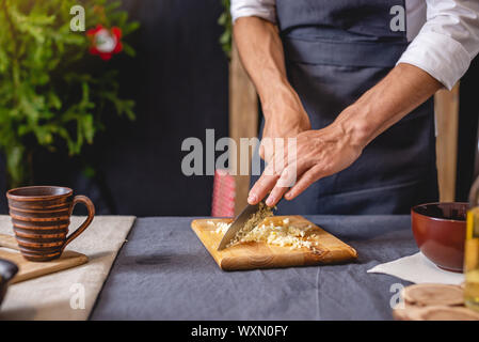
**Question:** Guess how far the knife located at (241, 223) is from the lens. Answer in a sentence.
**Answer:** Measured from the camera, the knife located at (241, 223) is 103.5 centimeters away.

**Question:** What's nearer the camera in this picture, the shirt cuff located at (437, 57) or the brown ceramic mug? Answer in a sentence.
**Answer:** Of the shirt cuff located at (437, 57) and the brown ceramic mug, the lower depth value goes to the brown ceramic mug.

**Question:** What is the depth value of the white napkin? Answer in a sentence.
**Answer:** The white napkin has a depth from the camera of 95.4 centimeters.

**Question:** Which would the camera see as farther away: pixel (262, 49) or the dark ceramic bowl located at (441, 233)? Answer in a sentence.
**Answer:** Between pixel (262, 49) and the dark ceramic bowl located at (441, 233), the greater distance from the camera belongs to pixel (262, 49).

**Question:** Could you tell me how far apart the knife located at (241, 223) and the dark ceramic bowl located at (441, 233) really are? Answer in a sentence.
**Answer:** The actual distance between the knife located at (241, 223) and the dark ceramic bowl located at (441, 233) is close to 28.1 centimeters.

**Question:** Would pixel (303, 206) be more than 60 centimeters from the camera in this shot?
**Answer:** yes

**Question:** Does pixel (88, 275) lie beyond 40 centimeters of the camera?
**Answer:** yes

